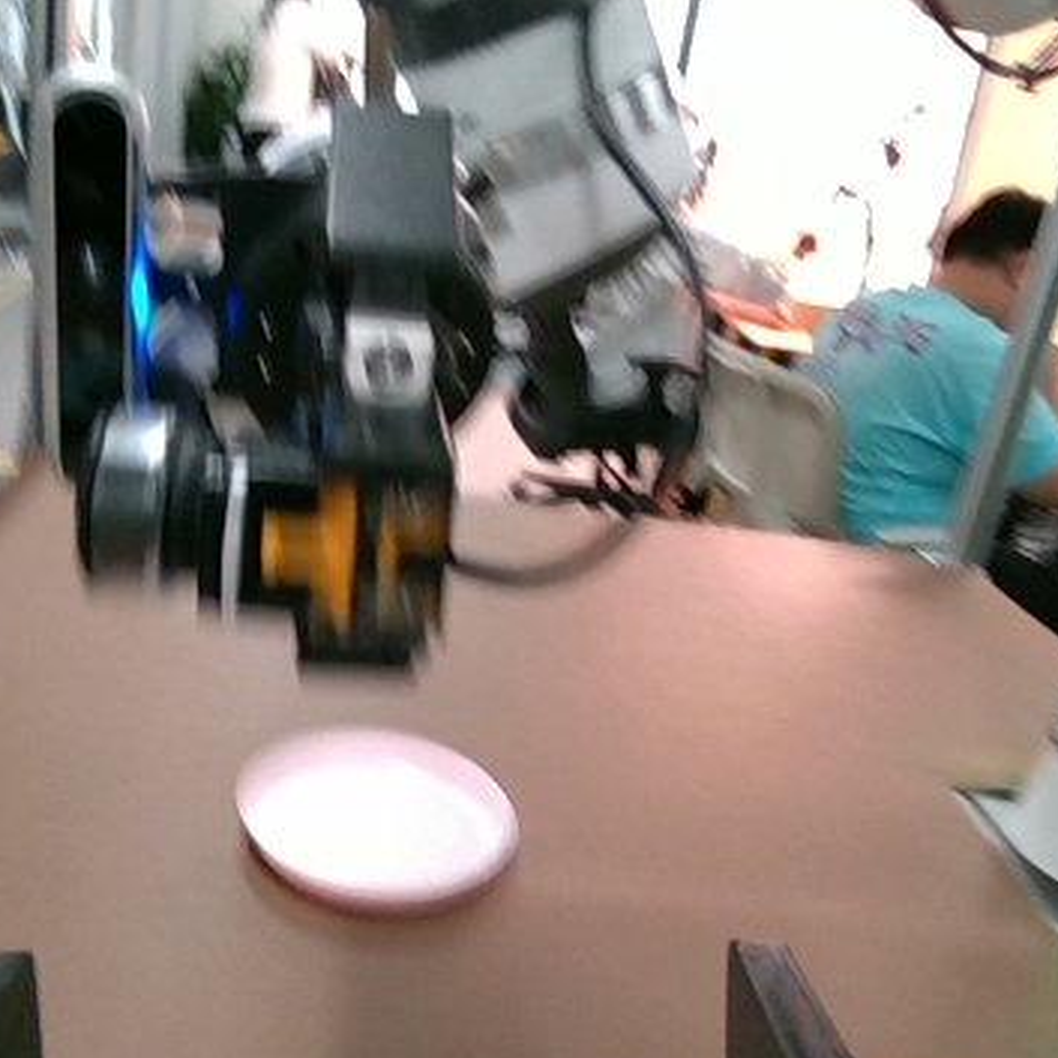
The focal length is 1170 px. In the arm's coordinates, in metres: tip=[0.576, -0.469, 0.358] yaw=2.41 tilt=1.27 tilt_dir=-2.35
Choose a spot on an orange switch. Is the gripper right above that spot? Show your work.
Orange switch: pixel (283, 543)
Going straight down, the gripper lands: below the picture
Error right in the picture ≈ -0.039 m
Error up in the picture ≈ 0.192 m
Picture right, in the arm's axes = (cos(yaw), sin(yaw)) = (cos(2.41), sin(2.41)) = (-0.744, 0.668)
Picture up, in the arm's axes = (-sin(yaw), cos(yaw)) = (-0.668, -0.744)
Move = error right · picture right + error up · picture up = -0.039 · (-0.744, 0.668) + 0.192 · (-0.668, -0.744) = (-0.099, -0.169) m
New position = tip + move = (0.576, -0.469) + (-0.099, -0.169) = (0.477, -0.638) m
Distance to move = √((-0.099)² + (-0.169)²) = 0.196 m
Lined up (within 0.02 m)? 0.196 ≥ 0.02, so no
